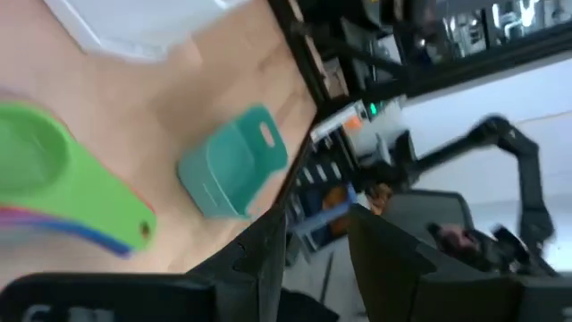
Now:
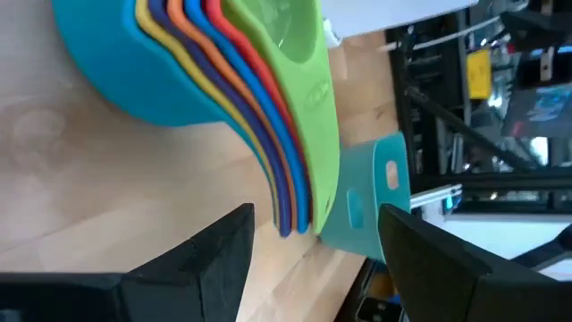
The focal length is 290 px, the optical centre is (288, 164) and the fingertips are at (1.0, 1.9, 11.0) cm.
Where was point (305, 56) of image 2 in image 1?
[61, 169]
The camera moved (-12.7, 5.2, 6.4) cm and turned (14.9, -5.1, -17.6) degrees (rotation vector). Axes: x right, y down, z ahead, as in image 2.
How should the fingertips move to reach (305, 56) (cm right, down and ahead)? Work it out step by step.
Same point in image 1: (61, 169)
Lens distortion: small
Corrected for the turn = (61, 169) rotated by (-14.9, 5.1, 17.6) degrees = (96, 180)
Disparity in x = 96 - 305 = -209 px
Pixels from centre = 96 - 288 = -192 px
Depth = (focal length × move right - pixels from centre × move ahead) / disparity = (290 × (-12.7) - (-192) × 6.4) / (-209) = (-3683 - (-1228.8)) / (-209) = -2454.2 / (-209) = 11.7 cm
Right of the camera = (x - centre x) × depth / focal length = (305 - 288) × 11.7 / 290 = 0.7 cm
Down from the camera = (y - centre y) × depth / focal length = (56 - 164) × 11.7 / 290 = -4.4 cm
Offset = (right, down, depth) - fingertips = (0.7, -4.4, 11.7) - (1.0, 1.9, 11.0) = (-0.3, -6.3, 0.7) cm
Between the fingers? no
